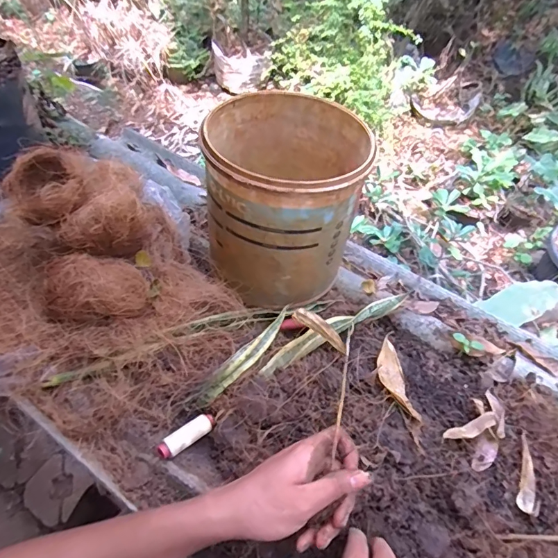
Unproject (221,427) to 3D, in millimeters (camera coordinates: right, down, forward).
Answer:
(-57, 148, 421)

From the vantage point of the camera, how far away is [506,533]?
0.376 meters

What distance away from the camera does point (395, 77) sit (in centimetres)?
188.1

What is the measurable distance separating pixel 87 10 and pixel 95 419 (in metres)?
2.444

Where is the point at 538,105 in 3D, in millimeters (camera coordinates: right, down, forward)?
(1249, -836, 2023)

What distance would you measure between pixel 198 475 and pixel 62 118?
0.664 m

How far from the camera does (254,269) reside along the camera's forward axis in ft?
1.564

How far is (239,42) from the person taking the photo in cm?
231.9

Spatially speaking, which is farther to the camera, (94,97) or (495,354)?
(94,97)

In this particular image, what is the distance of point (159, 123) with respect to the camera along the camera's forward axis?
2.354 metres

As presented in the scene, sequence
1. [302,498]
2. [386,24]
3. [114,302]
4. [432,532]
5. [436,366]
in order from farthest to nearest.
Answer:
[386,24], [436,366], [114,302], [432,532], [302,498]

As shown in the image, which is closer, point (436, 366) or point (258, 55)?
point (436, 366)

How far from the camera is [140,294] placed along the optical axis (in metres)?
0.468

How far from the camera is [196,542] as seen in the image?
0.322 metres

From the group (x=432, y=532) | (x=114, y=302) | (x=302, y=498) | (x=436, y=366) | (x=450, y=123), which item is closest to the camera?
(x=302, y=498)

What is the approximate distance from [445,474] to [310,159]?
0.400 m

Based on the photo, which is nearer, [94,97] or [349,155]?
[349,155]

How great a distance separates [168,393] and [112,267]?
0.151 metres

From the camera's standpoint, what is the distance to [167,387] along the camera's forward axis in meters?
0.448

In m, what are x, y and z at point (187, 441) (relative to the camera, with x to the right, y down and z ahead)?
(-0.089, 0.157, 0.407)

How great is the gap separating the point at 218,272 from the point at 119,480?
23.7 cm

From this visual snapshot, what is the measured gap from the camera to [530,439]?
426mm

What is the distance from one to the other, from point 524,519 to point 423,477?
9.4cm
